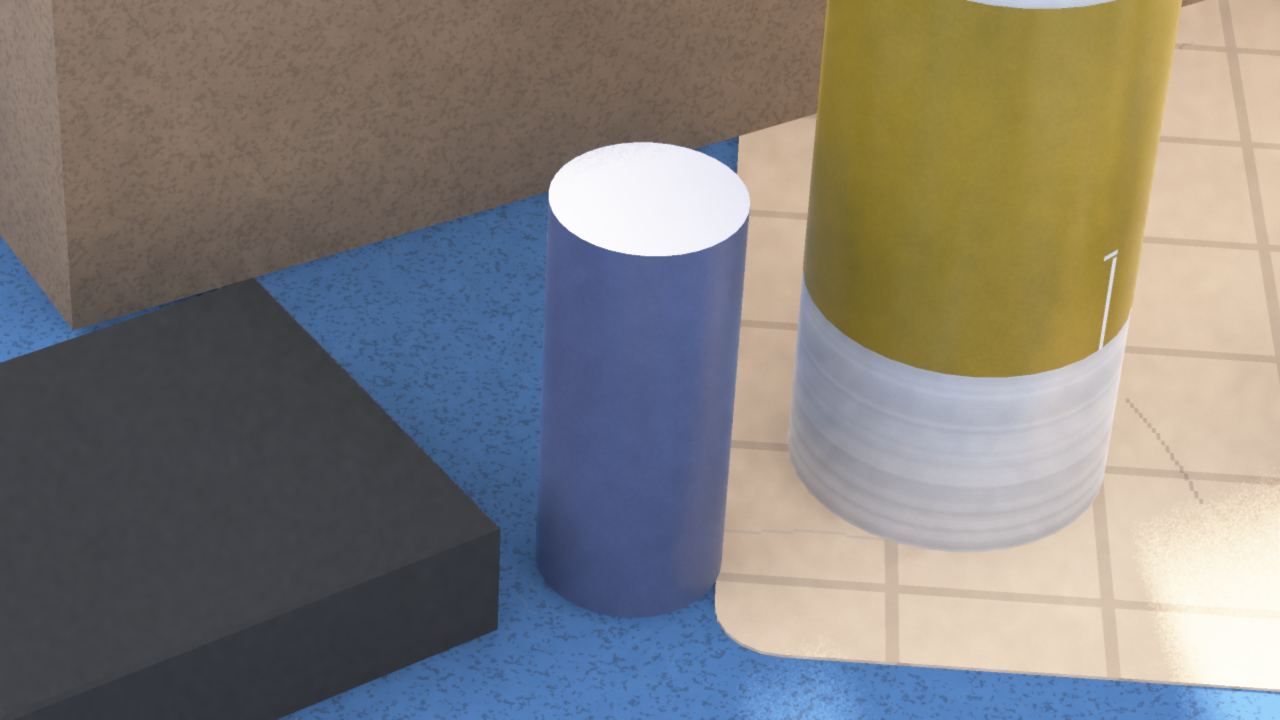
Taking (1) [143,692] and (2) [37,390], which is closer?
(1) [143,692]

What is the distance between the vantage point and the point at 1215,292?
0.699 meters

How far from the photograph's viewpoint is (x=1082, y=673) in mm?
604

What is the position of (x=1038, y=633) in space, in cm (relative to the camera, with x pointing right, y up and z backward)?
(7.1, -4.8, -61.2)

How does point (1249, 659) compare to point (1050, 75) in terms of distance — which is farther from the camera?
point (1249, 659)

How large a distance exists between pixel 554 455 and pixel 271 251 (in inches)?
4.40

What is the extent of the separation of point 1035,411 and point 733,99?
0.143 m

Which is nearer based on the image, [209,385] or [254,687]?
[254,687]

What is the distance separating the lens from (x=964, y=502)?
2.041 ft

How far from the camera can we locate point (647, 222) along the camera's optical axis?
571mm

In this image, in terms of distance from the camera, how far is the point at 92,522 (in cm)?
58.7

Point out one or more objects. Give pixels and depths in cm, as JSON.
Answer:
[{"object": "cylinder", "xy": [639, 376], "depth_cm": 57.9}]

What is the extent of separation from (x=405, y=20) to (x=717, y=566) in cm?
13.0

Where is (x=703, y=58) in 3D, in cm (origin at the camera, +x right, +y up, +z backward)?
(1.3, 6.3, -71.9)

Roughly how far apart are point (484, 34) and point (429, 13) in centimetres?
1.5

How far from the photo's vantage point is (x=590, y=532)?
1.972ft

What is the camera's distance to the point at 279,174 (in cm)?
67.6

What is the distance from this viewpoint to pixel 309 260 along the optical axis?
0.692 metres
